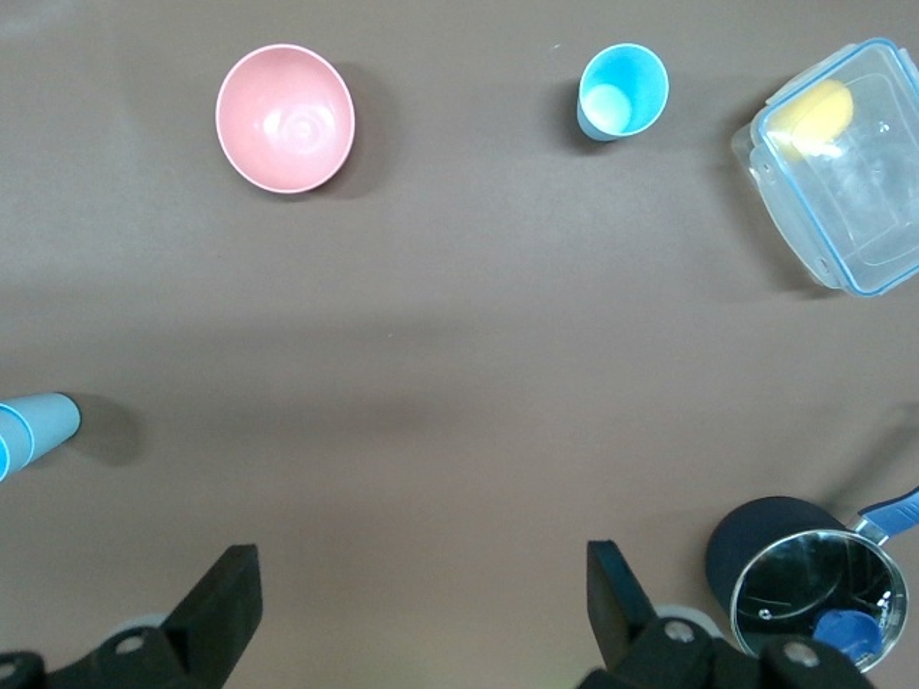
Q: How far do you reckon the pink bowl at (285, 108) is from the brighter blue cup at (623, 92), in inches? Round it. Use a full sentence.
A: In the real scene, the pink bowl at (285, 108) and the brighter blue cup at (623, 92) are separated by 13 inches, point to point.
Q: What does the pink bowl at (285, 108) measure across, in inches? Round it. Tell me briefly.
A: Measured across, the pink bowl at (285, 108) comes to 5 inches.
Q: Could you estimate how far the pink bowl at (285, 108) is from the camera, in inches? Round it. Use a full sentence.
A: From the lens, the pink bowl at (285, 108) is about 22 inches away.
